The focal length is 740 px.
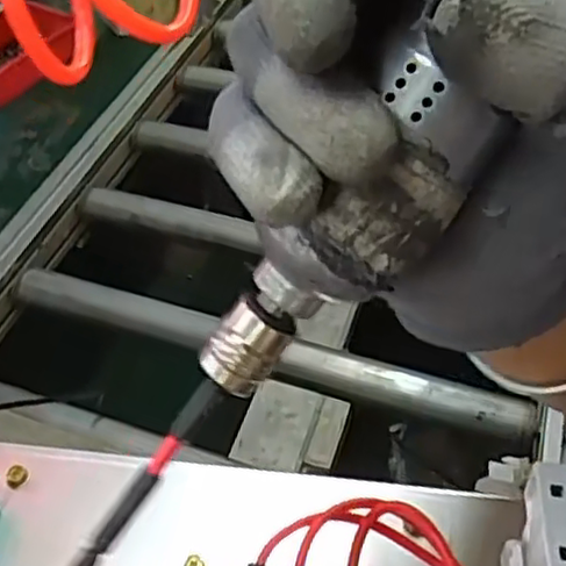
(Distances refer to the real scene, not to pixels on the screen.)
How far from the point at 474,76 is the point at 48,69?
0.741ft

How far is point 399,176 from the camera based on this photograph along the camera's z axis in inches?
6.43

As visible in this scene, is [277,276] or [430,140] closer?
[430,140]

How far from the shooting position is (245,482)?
35.7 centimetres

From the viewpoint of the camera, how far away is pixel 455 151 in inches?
6.41

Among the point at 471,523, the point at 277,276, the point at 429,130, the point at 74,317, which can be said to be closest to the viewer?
the point at 429,130

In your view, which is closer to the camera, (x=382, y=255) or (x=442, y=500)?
(x=382, y=255)

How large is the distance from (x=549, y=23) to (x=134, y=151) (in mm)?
993

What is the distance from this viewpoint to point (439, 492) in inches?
13.75

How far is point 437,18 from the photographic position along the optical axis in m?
0.139

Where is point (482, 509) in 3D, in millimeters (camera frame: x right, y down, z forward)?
(87, 97, 346)

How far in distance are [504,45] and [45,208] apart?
89.6 centimetres

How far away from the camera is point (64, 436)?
28.97 inches

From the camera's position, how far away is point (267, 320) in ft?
0.630

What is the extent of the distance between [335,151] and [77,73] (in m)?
0.214

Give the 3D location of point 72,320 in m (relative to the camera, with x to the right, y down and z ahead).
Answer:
(-0.241, 0.039, 0.865)

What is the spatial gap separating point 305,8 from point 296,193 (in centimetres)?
3.7

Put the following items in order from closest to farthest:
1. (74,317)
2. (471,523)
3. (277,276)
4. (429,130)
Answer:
1. (429,130)
2. (277,276)
3. (471,523)
4. (74,317)

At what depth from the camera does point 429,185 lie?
0.166m

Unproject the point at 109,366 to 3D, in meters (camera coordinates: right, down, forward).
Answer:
(-0.192, 0.089, 0.847)

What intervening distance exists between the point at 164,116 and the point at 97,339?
46.2 cm

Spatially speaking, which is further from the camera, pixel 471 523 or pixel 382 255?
pixel 471 523

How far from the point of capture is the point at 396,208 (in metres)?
0.166
